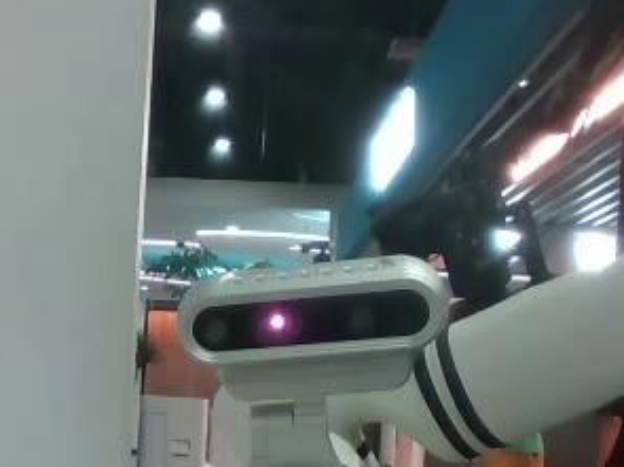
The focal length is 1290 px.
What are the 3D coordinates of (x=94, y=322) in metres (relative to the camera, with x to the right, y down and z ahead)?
(-0.132, 0.053, 0.774)

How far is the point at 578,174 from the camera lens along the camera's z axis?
4.149 metres

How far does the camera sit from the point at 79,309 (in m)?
0.773

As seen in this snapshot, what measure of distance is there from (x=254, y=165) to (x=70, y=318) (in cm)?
489.4

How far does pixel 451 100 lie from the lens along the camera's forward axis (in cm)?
422.7

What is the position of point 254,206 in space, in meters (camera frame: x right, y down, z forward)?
(-0.246, -0.121, 5.634)

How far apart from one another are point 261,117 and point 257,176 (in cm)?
25.4

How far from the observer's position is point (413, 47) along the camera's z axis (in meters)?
5.314

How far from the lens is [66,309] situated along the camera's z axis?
771 mm

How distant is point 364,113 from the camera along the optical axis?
5654 mm

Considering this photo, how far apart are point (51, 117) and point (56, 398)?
173 millimetres

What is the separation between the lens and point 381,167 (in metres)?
5.621

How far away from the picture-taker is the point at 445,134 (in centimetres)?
428.1

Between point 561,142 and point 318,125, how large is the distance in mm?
1763

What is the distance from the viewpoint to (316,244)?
18.513 ft

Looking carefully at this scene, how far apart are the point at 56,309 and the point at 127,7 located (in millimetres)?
191

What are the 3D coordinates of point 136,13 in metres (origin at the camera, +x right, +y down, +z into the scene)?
(-0.108, -0.135, 0.799)
